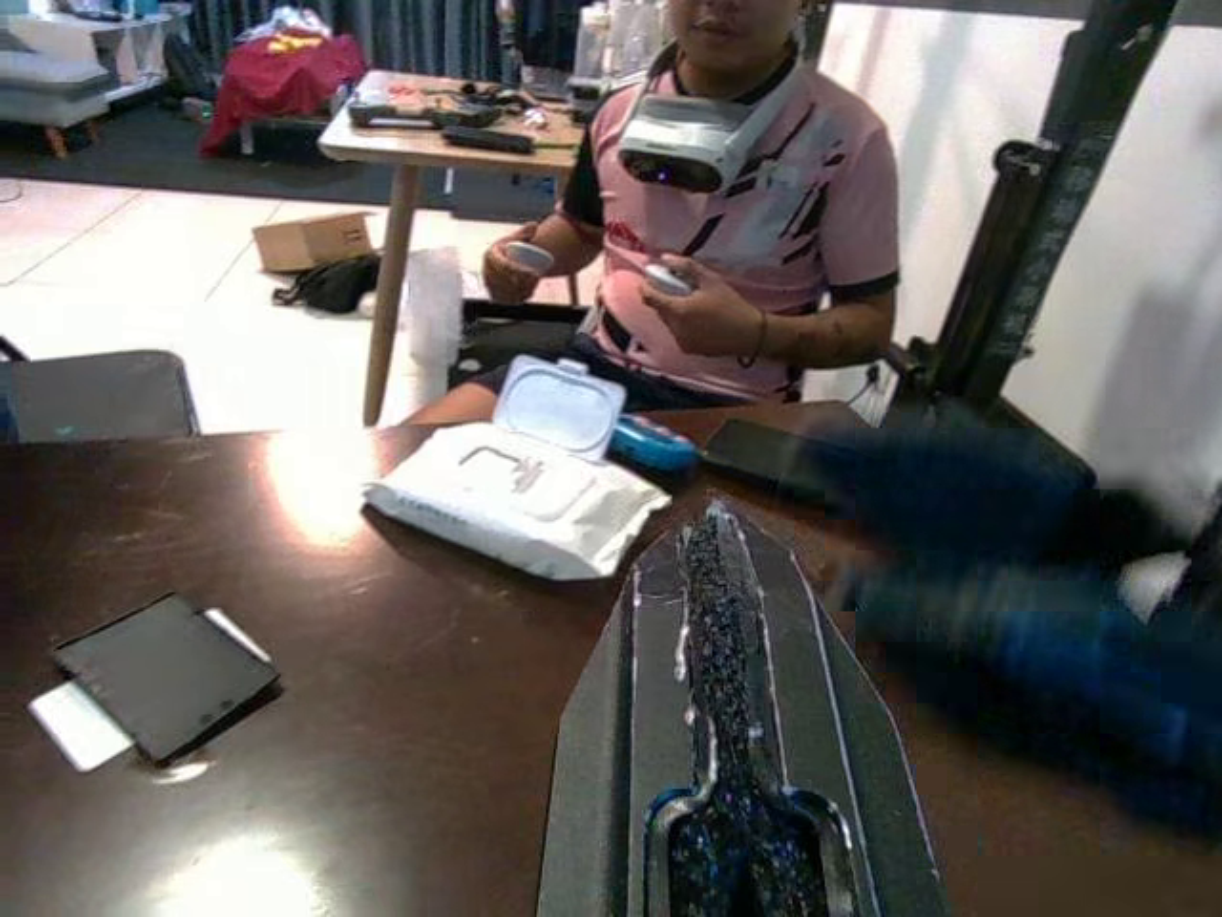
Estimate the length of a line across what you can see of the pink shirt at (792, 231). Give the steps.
Physical size ≈ 35.4 cm
Edge pixels: (604, 235), (896, 230)
Size in the image = √((896 - 604)² + (235 - 230)²) = 292 px
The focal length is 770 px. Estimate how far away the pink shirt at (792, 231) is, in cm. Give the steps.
Distance from the camera = focal length · physical size / size in the image = 770 · 35.4 / 292 = 93.3 cm
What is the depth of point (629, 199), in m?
0.944
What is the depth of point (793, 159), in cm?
88.8
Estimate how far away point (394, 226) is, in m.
1.198
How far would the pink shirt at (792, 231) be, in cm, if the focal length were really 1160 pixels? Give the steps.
Distance from the camera = focal length · physical size / size in the image = 1160 · 35.4 / 292 = 140.6 cm
